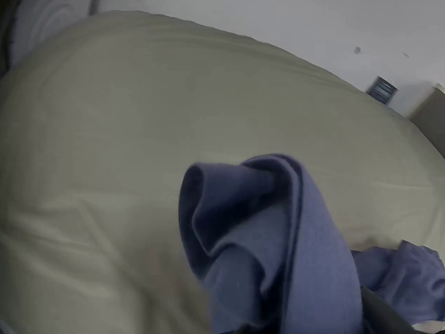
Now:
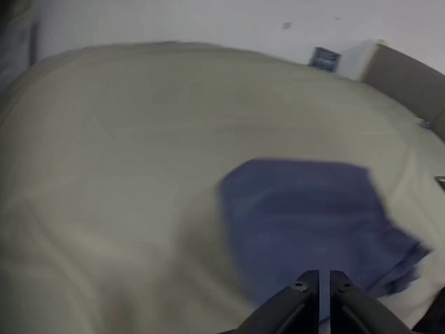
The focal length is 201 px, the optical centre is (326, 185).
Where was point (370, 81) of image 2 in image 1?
[417, 121]
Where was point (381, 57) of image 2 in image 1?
[435, 102]
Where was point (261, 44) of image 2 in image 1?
[327, 61]
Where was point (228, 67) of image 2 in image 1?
[302, 90]
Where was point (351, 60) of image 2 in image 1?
[406, 96]
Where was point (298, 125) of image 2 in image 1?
[360, 176]
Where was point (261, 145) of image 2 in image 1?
[334, 196]
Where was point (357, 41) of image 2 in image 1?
[415, 80]
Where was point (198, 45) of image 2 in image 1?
[271, 49]
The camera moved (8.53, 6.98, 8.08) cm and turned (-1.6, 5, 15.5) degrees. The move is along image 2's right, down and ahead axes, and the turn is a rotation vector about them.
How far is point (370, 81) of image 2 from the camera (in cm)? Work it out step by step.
Match in image 1: (417, 121)
Lens distortion: too large to triangulate
Depth ≈ 115.0 cm
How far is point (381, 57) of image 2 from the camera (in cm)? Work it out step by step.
Match in image 1: (435, 102)
Lens distortion: too large to triangulate
Depth ≈ 106.2 cm
